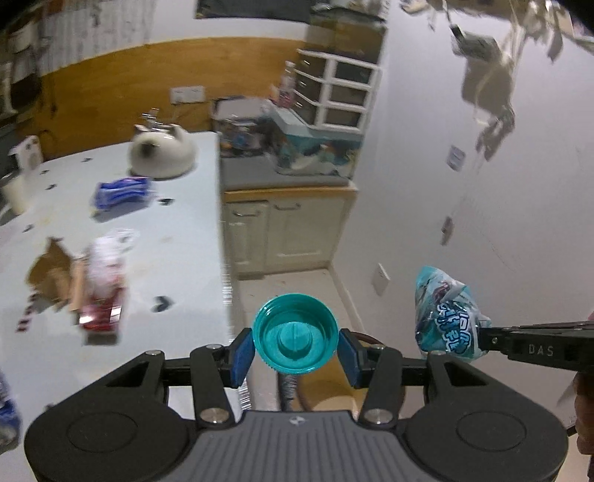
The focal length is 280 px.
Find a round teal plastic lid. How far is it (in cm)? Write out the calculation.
Pixel: (295, 336)
Endpoints: (282, 295), (308, 373)
Size in pixels = √((308 - 282)² + (373 - 295)²) = 82 px
True size ≈ 4.6 cm
Distance from the camera = focal length · true size / size in pixels = 280 · 4.6 / 82 = 15.7 cm
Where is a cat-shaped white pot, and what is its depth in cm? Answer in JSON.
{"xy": [162, 156], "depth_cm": 52.6}
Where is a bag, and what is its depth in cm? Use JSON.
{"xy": [446, 317], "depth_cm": 17.2}
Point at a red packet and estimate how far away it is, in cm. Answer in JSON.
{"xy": [102, 313], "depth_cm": 29.1}
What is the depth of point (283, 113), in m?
1.00
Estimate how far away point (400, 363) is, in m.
0.09
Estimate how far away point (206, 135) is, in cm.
77.9
